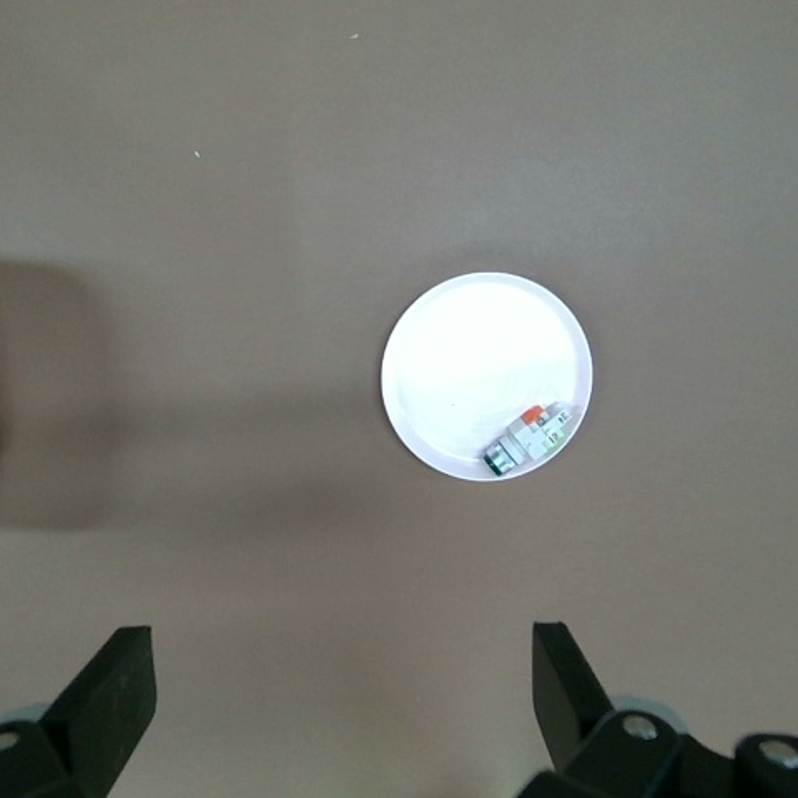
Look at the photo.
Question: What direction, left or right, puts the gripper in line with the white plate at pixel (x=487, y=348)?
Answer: Right, I think.

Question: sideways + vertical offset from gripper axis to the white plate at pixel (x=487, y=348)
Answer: Move 4.1 in right and 2.3 in up.

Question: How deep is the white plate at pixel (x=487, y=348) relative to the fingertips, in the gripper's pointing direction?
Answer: Roughly 16.5 in ahead of the tips.

